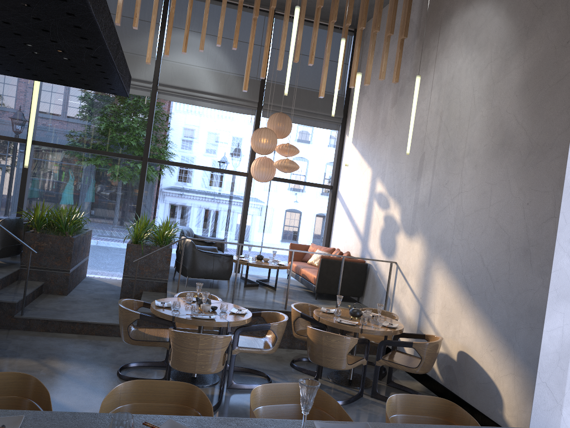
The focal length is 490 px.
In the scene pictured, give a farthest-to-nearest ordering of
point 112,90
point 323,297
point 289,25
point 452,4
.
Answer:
1. point 289,25
2. point 323,297
3. point 452,4
4. point 112,90

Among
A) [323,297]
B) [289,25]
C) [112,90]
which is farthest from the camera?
[289,25]

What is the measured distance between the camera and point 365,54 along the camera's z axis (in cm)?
979

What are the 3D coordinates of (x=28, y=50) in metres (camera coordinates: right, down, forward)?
(-0.74, -0.47, 1.42)

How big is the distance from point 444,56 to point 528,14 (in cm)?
163

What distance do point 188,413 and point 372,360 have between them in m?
5.05

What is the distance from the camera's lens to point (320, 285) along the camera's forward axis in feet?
26.6

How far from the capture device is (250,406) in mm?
2326

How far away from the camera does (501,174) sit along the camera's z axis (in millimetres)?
5281

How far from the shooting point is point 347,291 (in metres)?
8.22

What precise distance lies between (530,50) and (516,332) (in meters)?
2.86

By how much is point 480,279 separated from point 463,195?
107 cm

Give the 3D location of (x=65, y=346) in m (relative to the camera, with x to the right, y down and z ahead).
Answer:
(-2.58, 1.56, 5.82)

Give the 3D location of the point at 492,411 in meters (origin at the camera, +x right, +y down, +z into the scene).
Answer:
(2.08, 1.97, 4.93)

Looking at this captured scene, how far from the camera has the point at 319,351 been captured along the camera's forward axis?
514 cm

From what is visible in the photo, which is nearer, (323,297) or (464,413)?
(464,413)

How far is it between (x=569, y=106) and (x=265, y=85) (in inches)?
254

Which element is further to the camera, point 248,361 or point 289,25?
point 289,25

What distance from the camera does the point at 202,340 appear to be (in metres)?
4.36

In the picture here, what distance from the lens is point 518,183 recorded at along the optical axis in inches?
197

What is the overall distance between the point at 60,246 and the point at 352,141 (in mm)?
5662

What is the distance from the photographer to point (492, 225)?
17.4 ft

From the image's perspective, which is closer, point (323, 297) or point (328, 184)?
point (323, 297)
